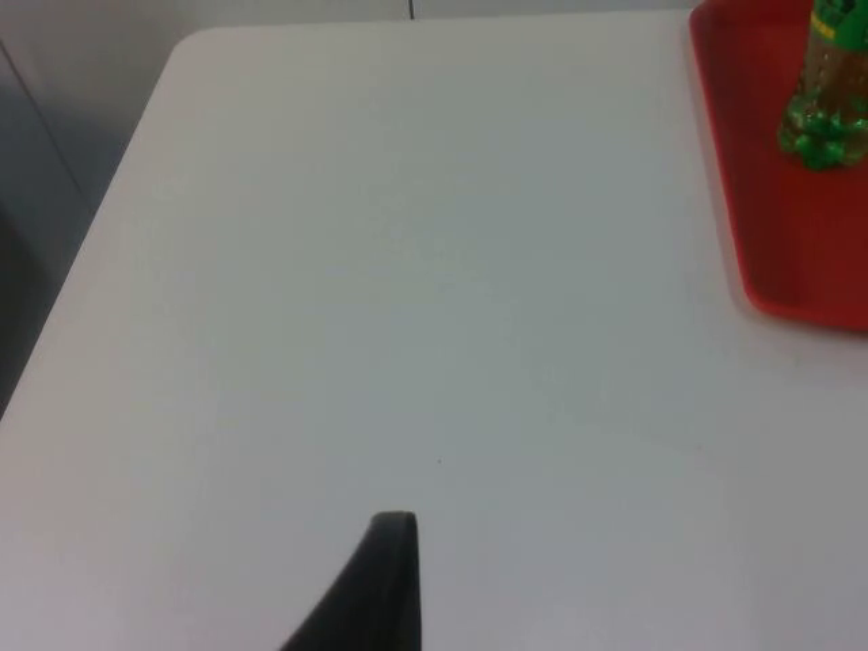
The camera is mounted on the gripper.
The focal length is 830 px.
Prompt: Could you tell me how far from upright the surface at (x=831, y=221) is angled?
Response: About 90°

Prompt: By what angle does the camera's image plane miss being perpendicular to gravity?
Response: About 41°

